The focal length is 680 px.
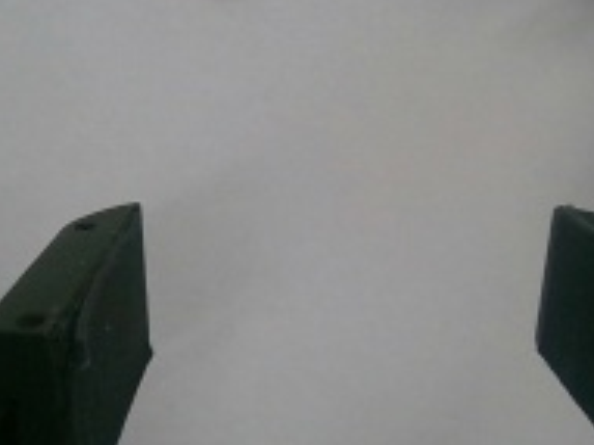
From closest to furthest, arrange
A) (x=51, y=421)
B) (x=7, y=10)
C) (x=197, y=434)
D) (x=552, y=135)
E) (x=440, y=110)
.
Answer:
(x=51, y=421) < (x=197, y=434) < (x=7, y=10) < (x=440, y=110) < (x=552, y=135)

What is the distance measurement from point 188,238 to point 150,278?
0.016m

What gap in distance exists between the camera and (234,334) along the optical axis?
16.7cm

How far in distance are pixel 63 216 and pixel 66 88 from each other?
38mm

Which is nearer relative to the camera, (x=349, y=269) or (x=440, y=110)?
(x=349, y=269)

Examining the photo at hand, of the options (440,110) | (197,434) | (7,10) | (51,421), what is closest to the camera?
(51,421)

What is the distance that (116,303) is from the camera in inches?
3.48

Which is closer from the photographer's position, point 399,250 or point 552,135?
point 399,250

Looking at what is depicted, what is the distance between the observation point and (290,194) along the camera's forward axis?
19.5 centimetres

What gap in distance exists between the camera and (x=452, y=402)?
0.610 feet

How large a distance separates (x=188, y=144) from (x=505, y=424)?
119mm

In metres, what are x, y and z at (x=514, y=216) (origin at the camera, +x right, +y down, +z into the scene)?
(0.074, -0.002, 0.234)

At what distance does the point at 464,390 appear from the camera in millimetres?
190

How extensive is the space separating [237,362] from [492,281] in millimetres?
93

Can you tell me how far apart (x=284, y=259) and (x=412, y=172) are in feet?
0.201

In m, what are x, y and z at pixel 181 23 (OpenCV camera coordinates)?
(-0.035, -0.061, 0.207)

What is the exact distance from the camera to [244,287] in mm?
174

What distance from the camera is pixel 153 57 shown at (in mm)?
196

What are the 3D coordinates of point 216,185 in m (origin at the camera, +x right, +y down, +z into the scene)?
(-0.022, -0.010, 0.185)

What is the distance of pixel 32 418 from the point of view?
0.070 metres

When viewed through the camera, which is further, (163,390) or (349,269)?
(349,269)

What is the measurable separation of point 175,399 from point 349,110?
0.113 metres

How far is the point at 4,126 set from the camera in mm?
165
